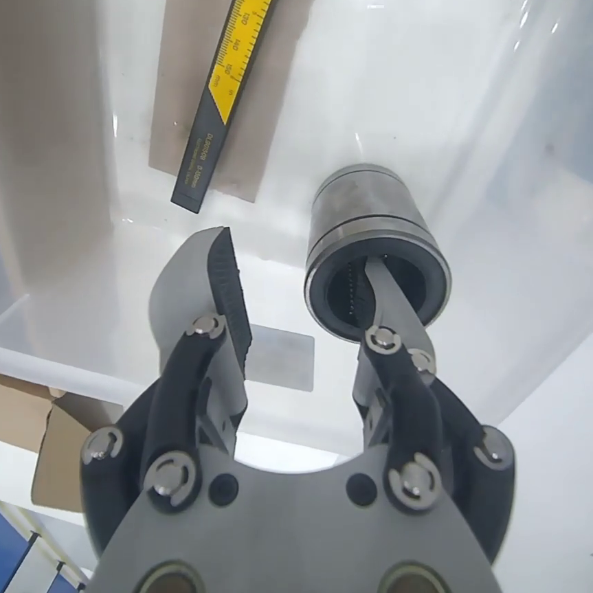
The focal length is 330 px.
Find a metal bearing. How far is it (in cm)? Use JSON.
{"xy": [368, 211], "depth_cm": 11.8}
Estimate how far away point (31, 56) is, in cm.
11.1
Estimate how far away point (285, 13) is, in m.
0.131
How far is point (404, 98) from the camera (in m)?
0.143
